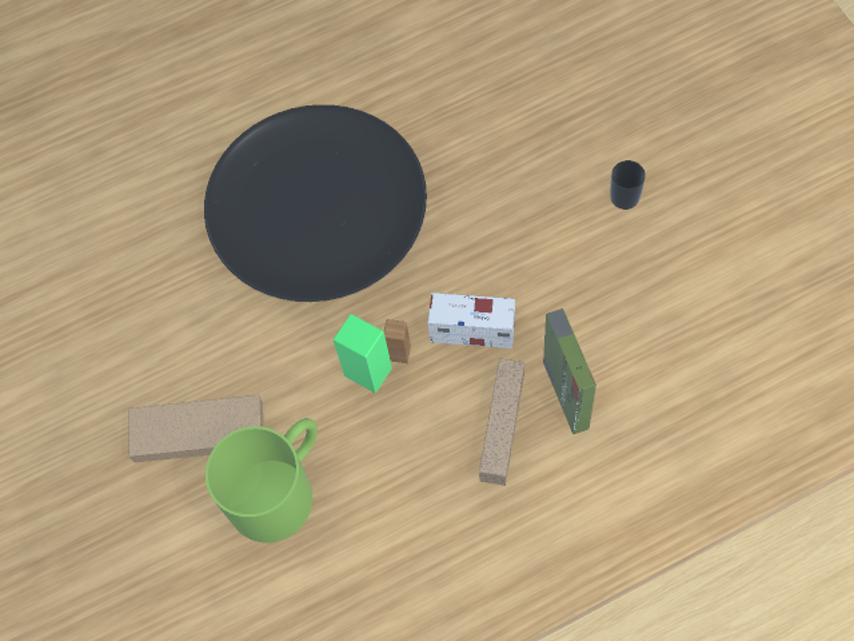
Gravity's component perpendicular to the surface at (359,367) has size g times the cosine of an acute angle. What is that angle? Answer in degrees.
Roughly 90 deg
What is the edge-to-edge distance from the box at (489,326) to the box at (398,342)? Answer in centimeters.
Roughly 1.9 cm
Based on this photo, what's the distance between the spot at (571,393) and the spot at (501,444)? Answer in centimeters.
Roughly 8.3 cm
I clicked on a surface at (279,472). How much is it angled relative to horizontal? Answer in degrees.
Roughly 0 deg
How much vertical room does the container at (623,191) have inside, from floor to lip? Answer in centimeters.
Roughly 3.9 cm
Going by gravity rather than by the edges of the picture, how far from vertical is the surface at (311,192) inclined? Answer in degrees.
Roughly 90 deg
